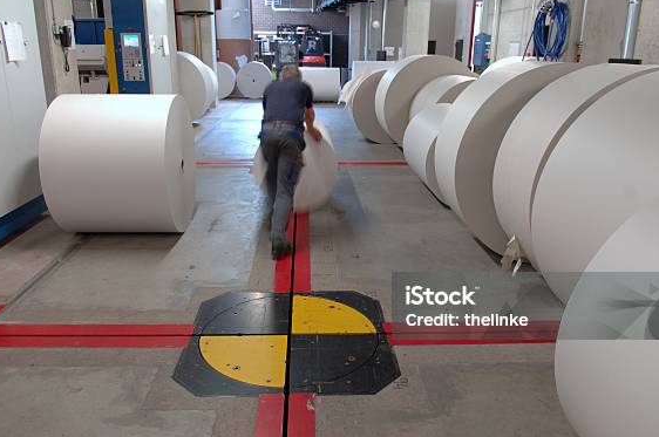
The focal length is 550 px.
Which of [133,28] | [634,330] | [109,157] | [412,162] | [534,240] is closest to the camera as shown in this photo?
[634,330]

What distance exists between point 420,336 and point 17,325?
236cm

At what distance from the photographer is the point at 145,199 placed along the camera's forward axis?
4266 millimetres

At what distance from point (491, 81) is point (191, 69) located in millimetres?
7686

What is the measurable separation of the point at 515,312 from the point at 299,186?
2384 millimetres

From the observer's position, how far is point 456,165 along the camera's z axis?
421 centimetres

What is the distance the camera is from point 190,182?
16.5 feet

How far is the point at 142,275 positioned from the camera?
385 centimetres

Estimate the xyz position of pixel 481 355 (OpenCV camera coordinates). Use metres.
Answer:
(0.82, 0.74, 2.95)

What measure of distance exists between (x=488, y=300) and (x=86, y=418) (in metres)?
2.43

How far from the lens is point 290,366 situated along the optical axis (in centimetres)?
280

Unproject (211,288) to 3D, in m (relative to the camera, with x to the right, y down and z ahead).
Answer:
(-0.79, 0.47, 3.68)

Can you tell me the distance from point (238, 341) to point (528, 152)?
2.08 meters

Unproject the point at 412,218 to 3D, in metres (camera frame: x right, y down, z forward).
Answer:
(0.79, 0.00, 5.24)

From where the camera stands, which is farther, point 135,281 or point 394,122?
point 394,122

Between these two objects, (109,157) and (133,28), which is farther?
(133,28)

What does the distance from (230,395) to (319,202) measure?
9.76 ft

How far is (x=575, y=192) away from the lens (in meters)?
2.83

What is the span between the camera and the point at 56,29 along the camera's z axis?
530cm

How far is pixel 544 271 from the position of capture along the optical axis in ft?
10.6

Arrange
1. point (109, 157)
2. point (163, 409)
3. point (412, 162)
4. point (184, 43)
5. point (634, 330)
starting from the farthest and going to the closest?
point (184, 43), point (412, 162), point (109, 157), point (163, 409), point (634, 330)

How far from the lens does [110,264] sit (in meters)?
4.05

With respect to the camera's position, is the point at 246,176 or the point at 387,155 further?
the point at 387,155
